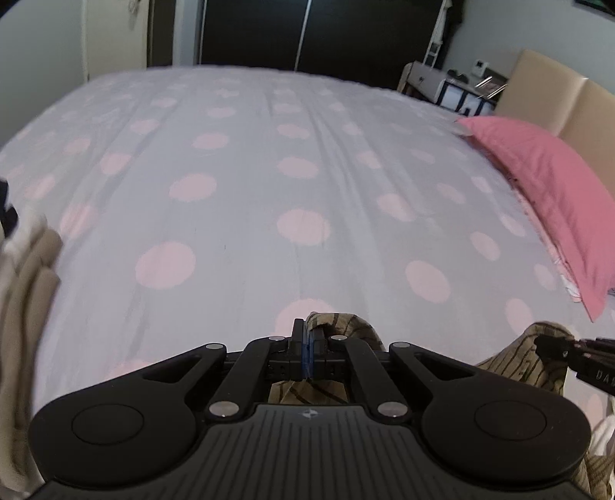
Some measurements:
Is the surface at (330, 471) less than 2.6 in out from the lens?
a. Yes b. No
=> a. Yes
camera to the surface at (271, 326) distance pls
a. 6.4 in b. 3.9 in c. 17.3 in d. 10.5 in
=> d. 10.5 in
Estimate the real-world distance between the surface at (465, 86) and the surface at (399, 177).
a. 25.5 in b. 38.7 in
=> b. 38.7 in
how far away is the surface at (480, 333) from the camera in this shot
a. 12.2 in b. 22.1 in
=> a. 12.2 in
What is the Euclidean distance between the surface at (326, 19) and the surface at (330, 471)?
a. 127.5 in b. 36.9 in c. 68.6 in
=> c. 68.6 in
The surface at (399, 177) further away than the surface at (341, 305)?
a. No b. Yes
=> b. Yes
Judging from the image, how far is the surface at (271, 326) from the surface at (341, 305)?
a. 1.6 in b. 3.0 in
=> b. 3.0 in
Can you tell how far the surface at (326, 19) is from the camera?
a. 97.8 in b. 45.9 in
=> b. 45.9 in
